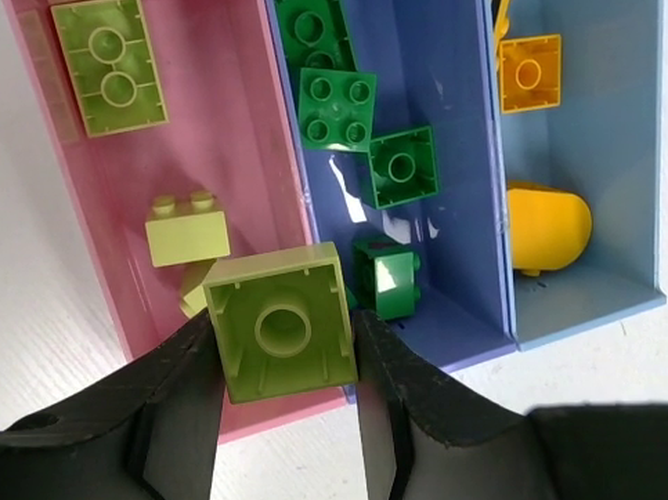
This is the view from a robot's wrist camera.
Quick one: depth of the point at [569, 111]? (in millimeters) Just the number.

265

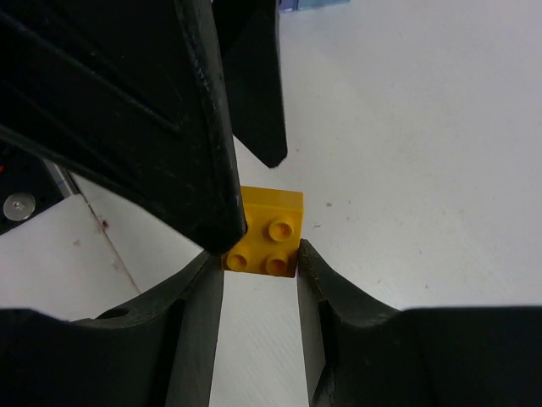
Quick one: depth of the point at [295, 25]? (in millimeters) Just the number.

419

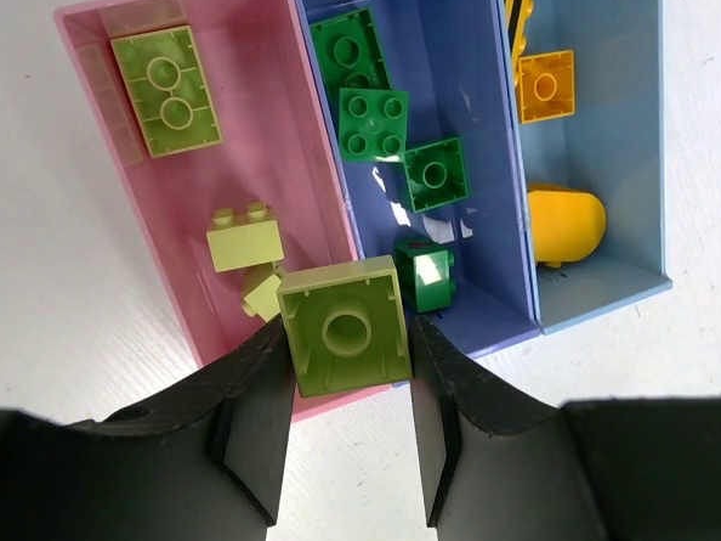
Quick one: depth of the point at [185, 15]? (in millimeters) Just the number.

180

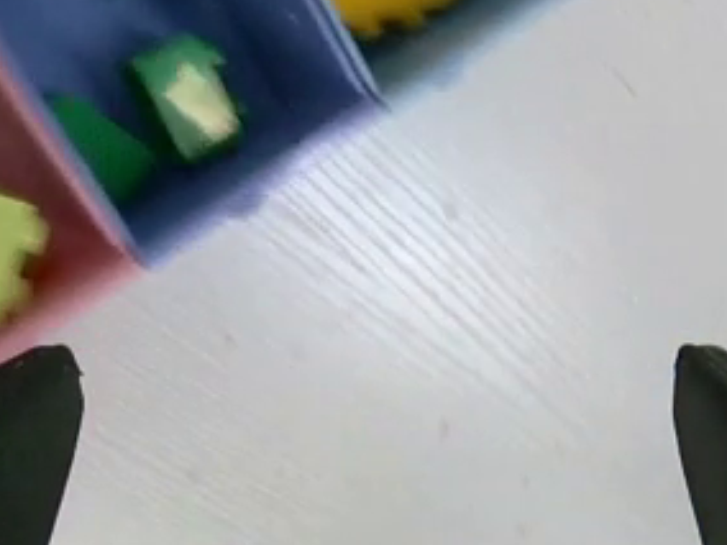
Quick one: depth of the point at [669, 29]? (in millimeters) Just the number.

383

